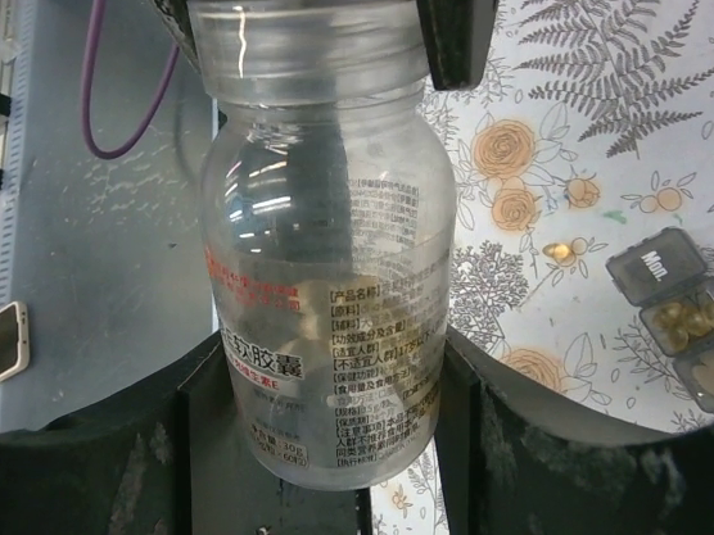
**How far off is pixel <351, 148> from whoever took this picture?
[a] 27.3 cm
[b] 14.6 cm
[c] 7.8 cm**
c

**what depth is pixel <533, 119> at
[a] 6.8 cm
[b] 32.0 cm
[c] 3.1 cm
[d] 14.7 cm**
b

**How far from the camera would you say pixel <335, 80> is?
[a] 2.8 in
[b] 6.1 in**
a

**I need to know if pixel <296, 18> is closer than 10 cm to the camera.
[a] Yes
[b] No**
a

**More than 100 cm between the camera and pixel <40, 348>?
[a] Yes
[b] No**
b

